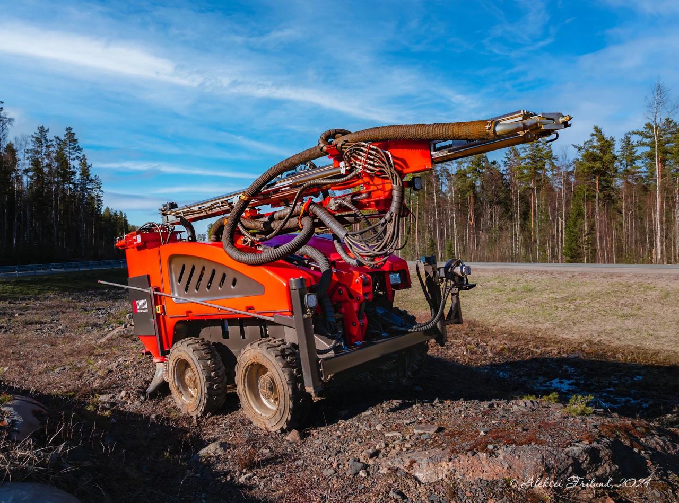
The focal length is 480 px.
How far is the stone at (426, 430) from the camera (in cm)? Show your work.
Edges: (413, 429), (439, 428)
Physical size ≈ 24.7 cm
Apparent size = √((439 - 413)² + (429 - 428)²) = 26 px
Distance from the camera = focal length · physical size / apparent size = 480 · 24.7 / 26 = 456.0 cm
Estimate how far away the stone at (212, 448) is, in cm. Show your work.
Edges: (197, 452), (228, 448)
Physical size ≈ 32.3 cm
Apparent size = √((228 - 197)² + (452 - 448)²) = 31 px
Distance from the camera = focal length · physical size / apparent size = 480 · 32.3 / 31 = 500.1 cm
